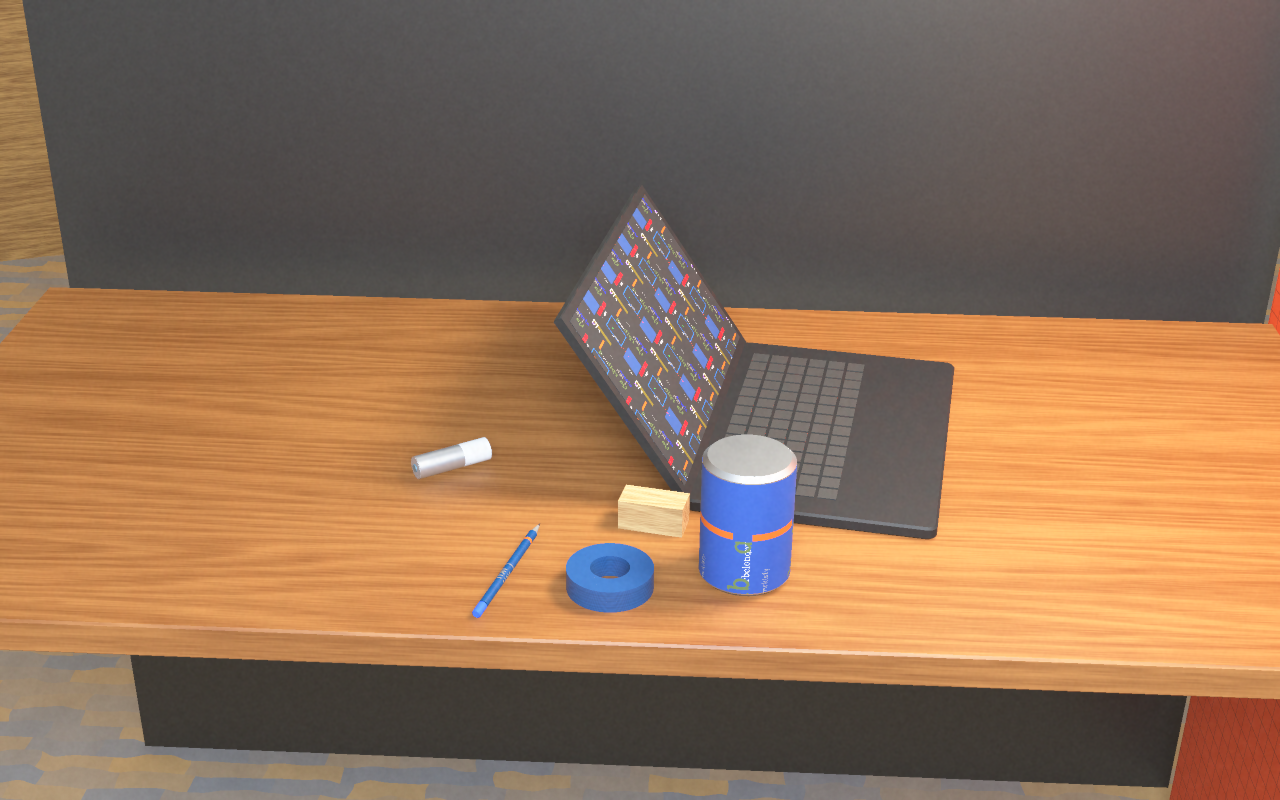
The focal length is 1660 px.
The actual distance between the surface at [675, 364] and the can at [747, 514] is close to 0.3 m.
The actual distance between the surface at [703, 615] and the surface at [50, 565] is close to 0.5 m.
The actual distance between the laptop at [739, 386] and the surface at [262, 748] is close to 1.0 m.
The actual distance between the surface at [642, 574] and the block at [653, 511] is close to 0.1 m.
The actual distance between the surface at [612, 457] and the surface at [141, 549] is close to 0.4 m.
